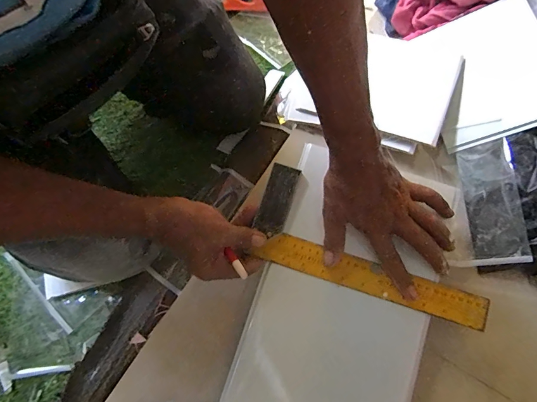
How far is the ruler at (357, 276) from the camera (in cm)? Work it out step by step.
Edges: (264, 243), (487, 316)
Actual span ≈ 29.1 cm
Apparent span = √((487 - 264)² + (316 - 243)²) = 235 px
Focal length ≈ 360 px
Depth = focal length · actual span / apparent span = 360 · 29.1 / 235 = 44.6 cm
